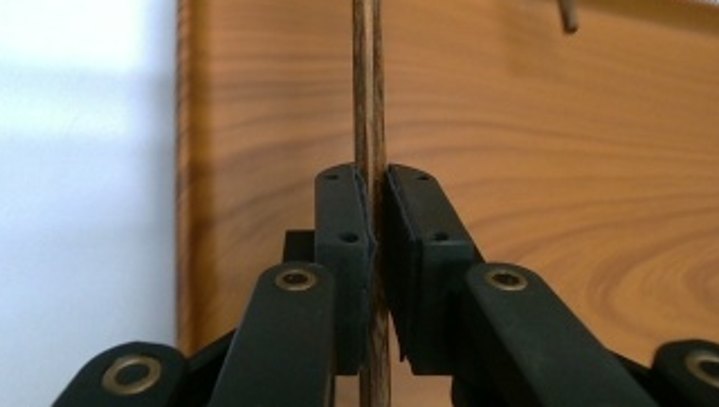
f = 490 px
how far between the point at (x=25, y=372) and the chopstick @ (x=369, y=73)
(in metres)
It's about 0.101 metres.
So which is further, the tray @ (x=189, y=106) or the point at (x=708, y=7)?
The point at (x=708, y=7) is further.
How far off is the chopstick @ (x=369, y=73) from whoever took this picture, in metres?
That's 0.119 metres.
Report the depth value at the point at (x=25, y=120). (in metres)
Close to 0.112 metres.
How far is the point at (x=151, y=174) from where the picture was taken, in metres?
The point at (x=151, y=174) sits about 0.120 metres away.
